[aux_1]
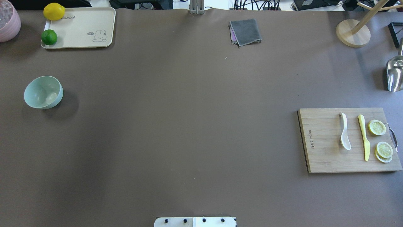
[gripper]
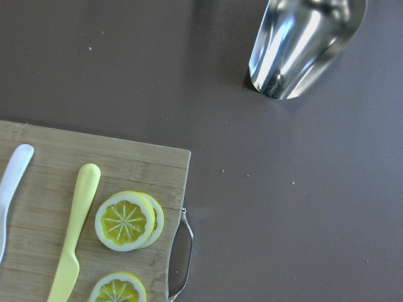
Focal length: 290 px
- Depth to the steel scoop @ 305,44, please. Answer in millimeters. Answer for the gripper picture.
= 312
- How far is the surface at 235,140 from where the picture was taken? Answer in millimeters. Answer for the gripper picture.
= 330
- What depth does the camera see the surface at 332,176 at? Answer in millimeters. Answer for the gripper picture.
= 330
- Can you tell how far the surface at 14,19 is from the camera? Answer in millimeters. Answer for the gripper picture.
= 332
